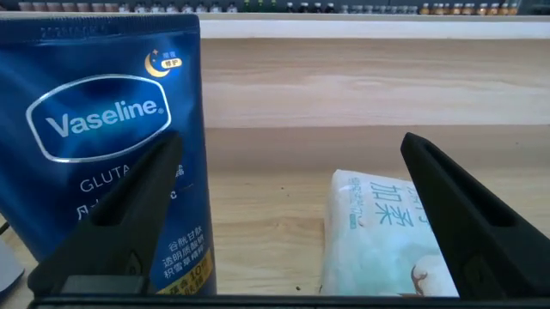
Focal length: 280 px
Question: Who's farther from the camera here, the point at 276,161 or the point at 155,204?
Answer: the point at 276,161

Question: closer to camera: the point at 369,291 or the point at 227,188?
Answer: the point at 369,291

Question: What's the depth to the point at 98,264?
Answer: ~6.3 cm

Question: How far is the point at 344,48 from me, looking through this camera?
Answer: ~37.6 cm

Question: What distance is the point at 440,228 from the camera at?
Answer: ~9.4 cm

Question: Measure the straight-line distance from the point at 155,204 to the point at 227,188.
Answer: ~22.1 cm

